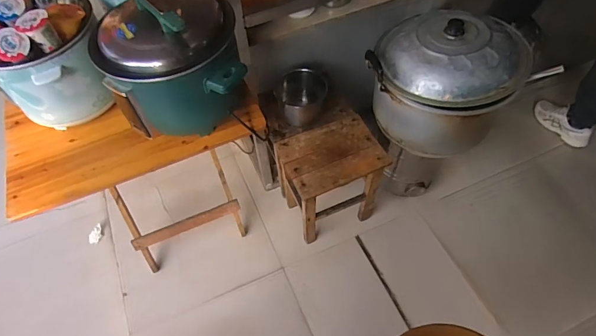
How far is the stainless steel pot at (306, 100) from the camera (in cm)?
130.8
